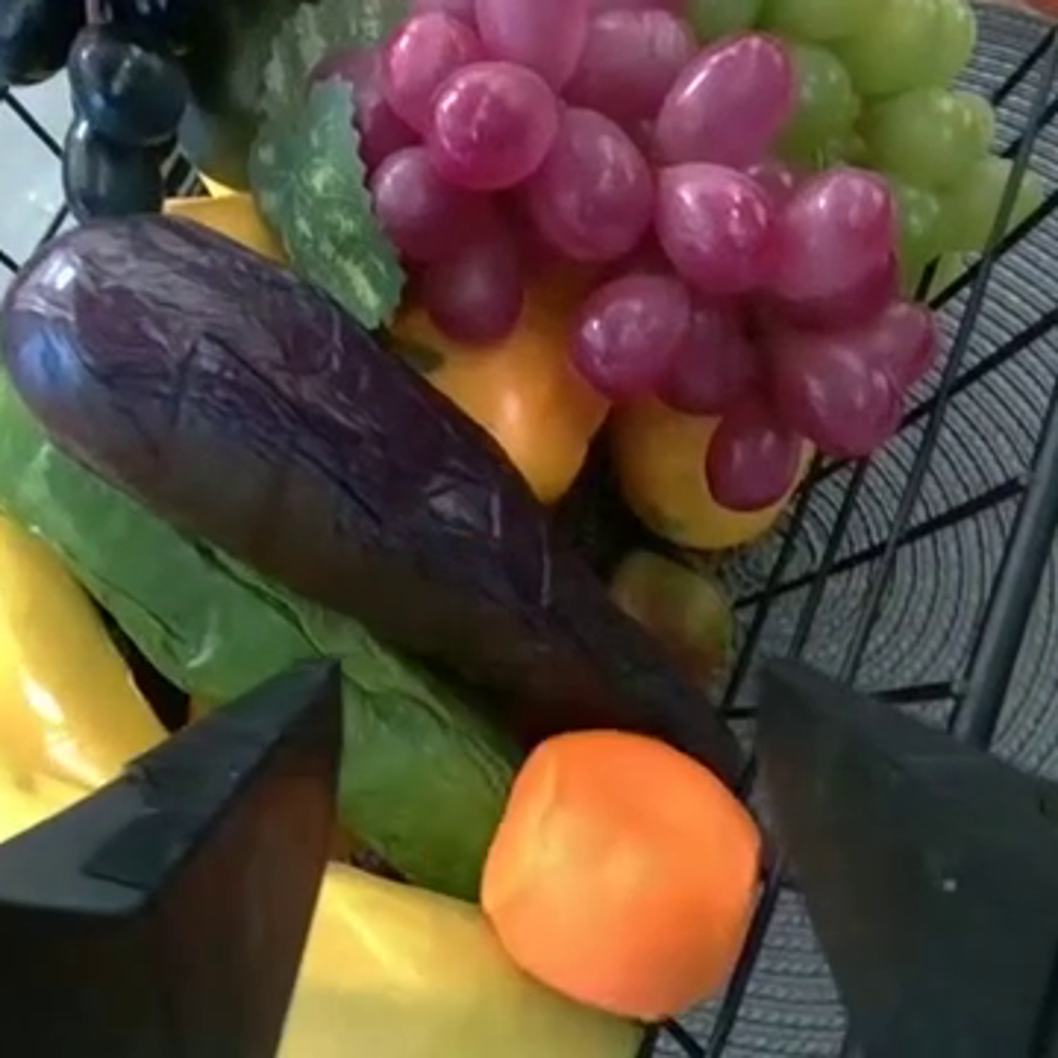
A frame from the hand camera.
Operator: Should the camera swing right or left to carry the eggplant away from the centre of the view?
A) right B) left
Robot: A) right
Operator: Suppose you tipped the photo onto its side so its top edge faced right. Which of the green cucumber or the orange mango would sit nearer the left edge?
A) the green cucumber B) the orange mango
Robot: B) the orange mango
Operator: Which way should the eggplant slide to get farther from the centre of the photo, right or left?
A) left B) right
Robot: A) left
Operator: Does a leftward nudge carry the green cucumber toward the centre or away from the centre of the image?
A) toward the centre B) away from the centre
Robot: B) away from the centre
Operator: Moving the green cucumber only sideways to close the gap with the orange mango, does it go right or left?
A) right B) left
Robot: A) right
